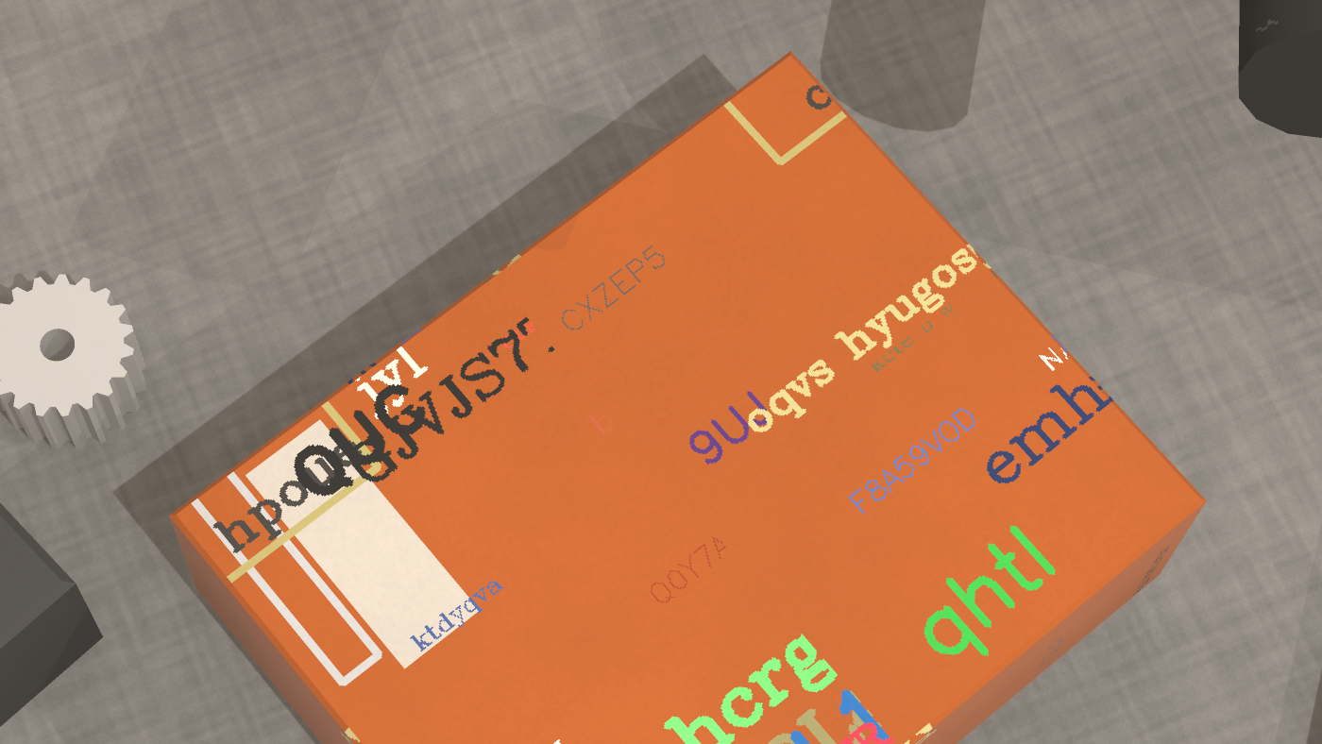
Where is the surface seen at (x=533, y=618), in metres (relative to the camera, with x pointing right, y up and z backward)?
(-0.018, -0.035, -0.448)

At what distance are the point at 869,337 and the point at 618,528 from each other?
4.8cm

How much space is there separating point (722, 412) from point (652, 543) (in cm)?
2.3

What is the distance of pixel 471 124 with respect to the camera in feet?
1.699

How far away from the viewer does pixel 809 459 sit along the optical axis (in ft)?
1.501

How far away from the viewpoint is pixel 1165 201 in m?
0.517

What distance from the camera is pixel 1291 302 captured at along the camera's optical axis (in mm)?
512

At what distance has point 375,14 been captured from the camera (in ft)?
1.721

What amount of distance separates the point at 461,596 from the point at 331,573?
1.9 centimetres

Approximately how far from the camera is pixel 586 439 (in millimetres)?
457

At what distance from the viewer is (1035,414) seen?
46.1cm

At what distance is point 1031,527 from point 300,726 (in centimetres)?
11.7

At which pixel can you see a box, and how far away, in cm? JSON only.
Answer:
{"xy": [698, 476], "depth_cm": 45.6}

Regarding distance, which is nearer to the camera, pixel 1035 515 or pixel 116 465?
pixel 1035 515

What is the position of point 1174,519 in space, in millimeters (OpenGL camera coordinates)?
(75, -22, -456)

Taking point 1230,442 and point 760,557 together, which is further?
point 1230,442

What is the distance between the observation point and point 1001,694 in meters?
0.472
